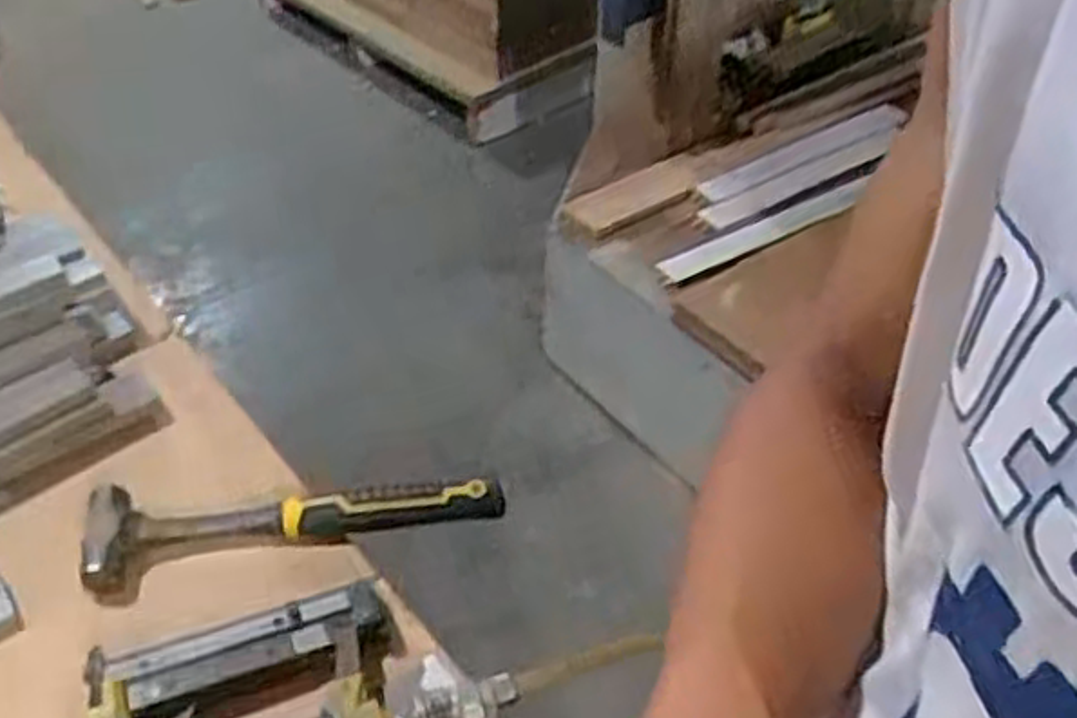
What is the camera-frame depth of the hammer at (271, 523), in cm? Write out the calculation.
Opposite edges: (83, 521), (505, 513)
Physical size across the view ~ 28.2 cm
Size in pixels = sqrt((505 - 83)**2 + (521 - 513)**2) = 422 px
Focal length ~ 1060 px
Distance from the camera = focal length * physical size / size in pixels = 1060 * 28.2 / 422 = 70.8 cm
